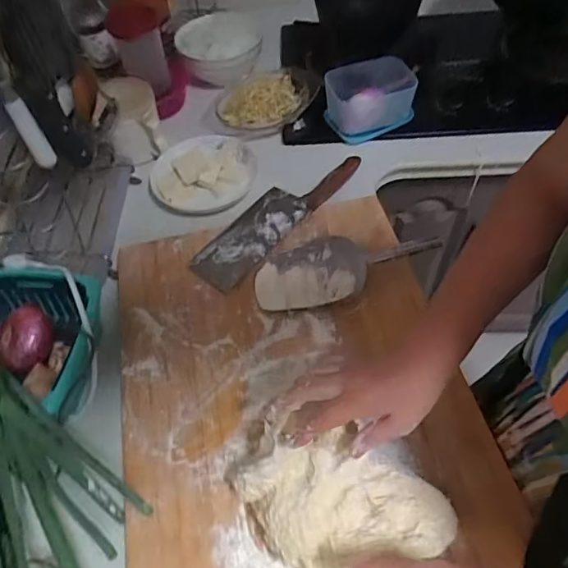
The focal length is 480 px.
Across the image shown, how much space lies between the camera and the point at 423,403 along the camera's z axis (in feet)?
1.296

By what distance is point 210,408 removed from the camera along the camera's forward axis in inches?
22.42

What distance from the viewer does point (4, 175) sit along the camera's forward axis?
580 millimetres

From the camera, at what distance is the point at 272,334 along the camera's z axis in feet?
2.058

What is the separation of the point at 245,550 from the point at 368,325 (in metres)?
0.293

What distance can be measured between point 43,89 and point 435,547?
24.74 inches

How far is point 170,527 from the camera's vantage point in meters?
0.501

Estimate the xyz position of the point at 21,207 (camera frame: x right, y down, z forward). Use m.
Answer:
(-0.341, -0.100, 0.621)

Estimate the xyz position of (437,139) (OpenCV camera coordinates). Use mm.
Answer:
(275, -259, 854)

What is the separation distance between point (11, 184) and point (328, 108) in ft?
1.823

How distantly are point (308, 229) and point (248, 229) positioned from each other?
0.300 ft

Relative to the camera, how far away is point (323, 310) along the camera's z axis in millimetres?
624

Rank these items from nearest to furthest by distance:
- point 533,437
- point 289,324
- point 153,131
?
1. point 533,437
2. point 289,324
3. point 153,131

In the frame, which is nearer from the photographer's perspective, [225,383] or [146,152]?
[225,383]

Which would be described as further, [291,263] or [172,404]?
[291,263]

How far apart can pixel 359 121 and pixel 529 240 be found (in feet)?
1.861

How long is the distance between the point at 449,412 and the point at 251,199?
45.2 cm

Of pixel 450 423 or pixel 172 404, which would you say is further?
pixel 172 404

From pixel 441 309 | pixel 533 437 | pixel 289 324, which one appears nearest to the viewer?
pixel 441 309

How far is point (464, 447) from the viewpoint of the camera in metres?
0.496

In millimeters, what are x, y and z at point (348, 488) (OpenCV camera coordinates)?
(59, 188, 439)

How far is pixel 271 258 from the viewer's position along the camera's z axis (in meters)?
0.667

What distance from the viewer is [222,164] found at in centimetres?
84.3
